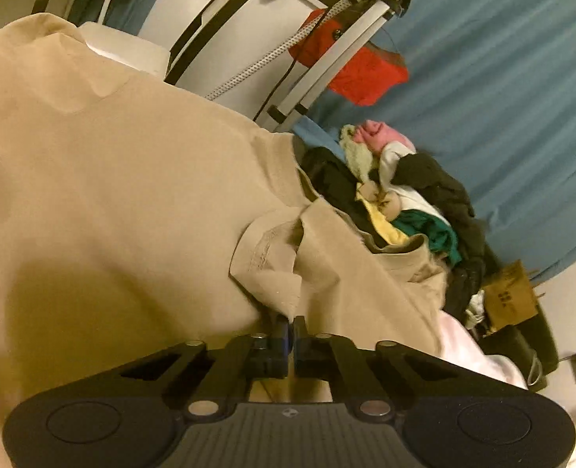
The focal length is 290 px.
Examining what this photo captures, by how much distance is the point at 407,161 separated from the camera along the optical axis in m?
0.824

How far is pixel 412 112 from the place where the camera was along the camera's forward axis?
3.464 ft

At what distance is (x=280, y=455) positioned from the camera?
1.69 inches

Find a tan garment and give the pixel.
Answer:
[130, 183]

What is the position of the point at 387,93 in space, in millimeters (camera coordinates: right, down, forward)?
(397, -572, 1035)

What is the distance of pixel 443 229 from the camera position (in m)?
0.827

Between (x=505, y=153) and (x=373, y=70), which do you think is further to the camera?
(x=505, y=153)

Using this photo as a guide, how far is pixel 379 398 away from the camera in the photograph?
0.190ft

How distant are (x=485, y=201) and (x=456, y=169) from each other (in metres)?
0.229

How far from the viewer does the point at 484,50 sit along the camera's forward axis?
0.801 meters

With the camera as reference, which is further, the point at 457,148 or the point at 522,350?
the point at 457,148

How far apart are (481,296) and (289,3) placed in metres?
1.493

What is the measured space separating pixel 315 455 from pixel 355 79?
2.868 feet

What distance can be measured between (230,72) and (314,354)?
52.23 inches

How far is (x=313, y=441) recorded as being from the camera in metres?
0.046

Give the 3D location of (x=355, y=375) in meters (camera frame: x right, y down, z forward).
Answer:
(0.018, 0.037, 0.070)

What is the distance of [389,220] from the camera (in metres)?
0.867

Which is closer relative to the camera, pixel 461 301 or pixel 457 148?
pixel 461 301
